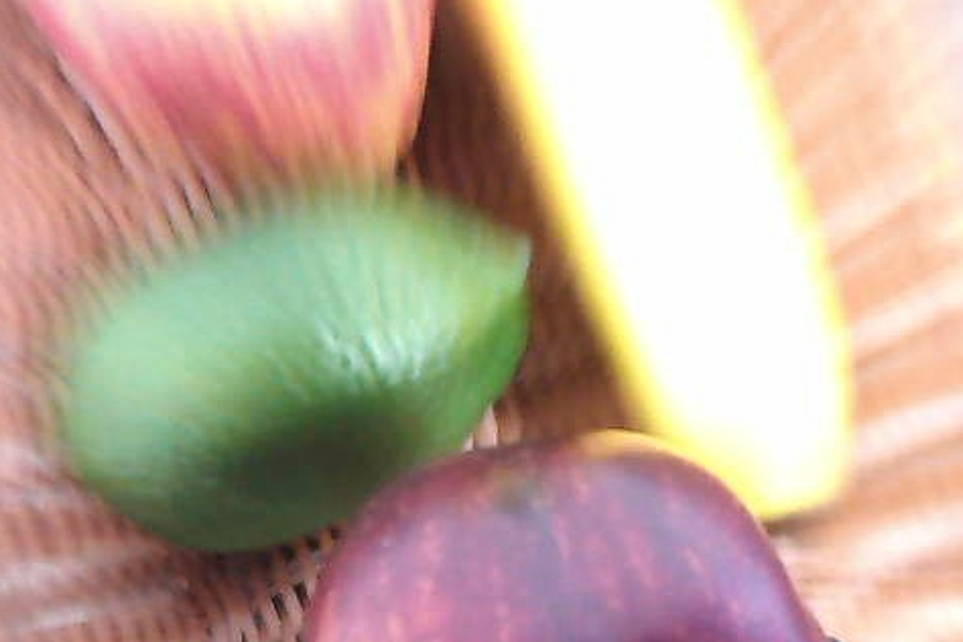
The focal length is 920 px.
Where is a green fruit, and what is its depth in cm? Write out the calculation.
Location: (311, 356)
Edge pixels: (78, 471), (528, 262)
Size in pixels = sqrt((528 - 78)^2 + (471 - 262)^2) = 496 px
Physical size: about 8.5 cm
Distance from the camera = focal length * physical size / size in pixels = 920 * 8.5 / 496 = 15.8 cm
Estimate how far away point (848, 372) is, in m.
0.187
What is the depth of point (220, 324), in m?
0.145
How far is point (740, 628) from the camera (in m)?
0.093
